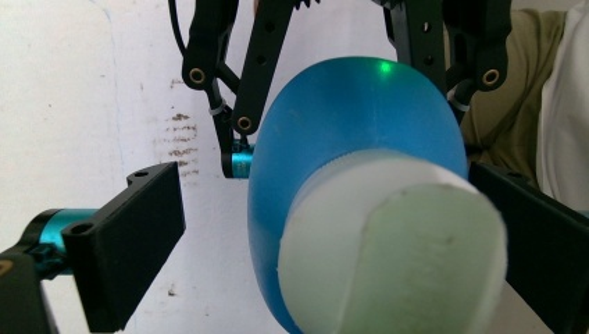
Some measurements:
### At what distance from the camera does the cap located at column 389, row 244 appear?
The camera is 34 millimetres from the cap located at column 389, row 244.

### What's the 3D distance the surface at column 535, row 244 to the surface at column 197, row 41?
About 113 millimetres.

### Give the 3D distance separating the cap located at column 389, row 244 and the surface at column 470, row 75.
Around 76 millimetres, point to point.

